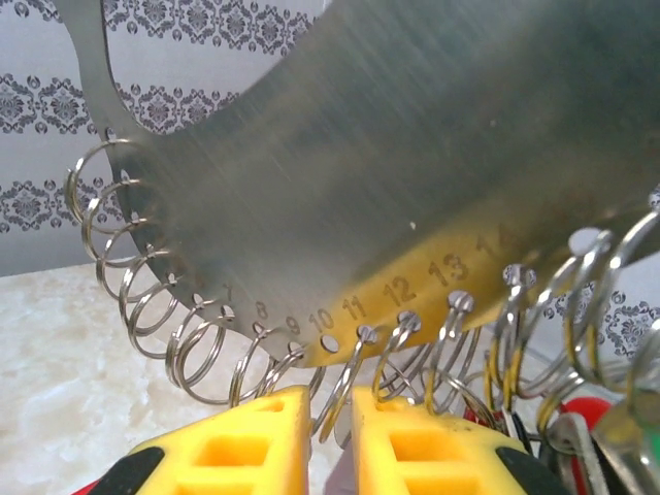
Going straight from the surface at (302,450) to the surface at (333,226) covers 4.1cm.
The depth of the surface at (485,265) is 6.0cm.
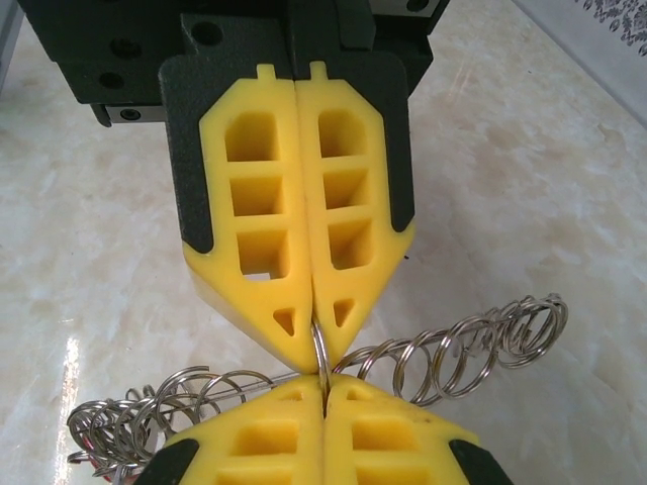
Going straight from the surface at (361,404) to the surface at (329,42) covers 7.6cm.
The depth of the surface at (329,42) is 8.6cm.
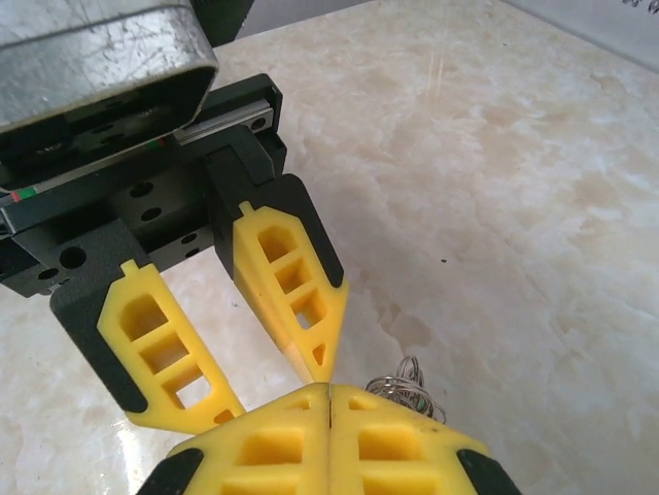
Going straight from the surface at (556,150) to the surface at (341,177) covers 21.2cm.
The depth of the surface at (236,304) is 30.8cm.
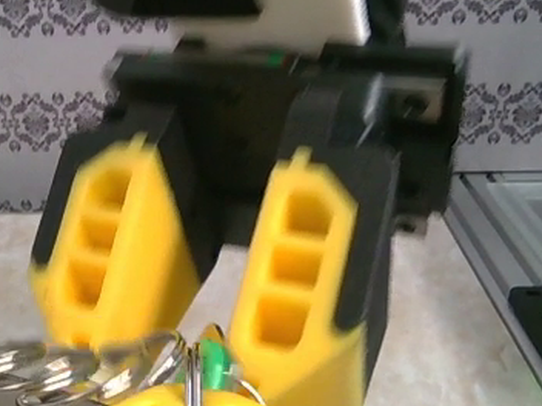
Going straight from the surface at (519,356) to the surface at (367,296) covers 39.6cm.
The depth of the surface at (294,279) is 12.9cm.
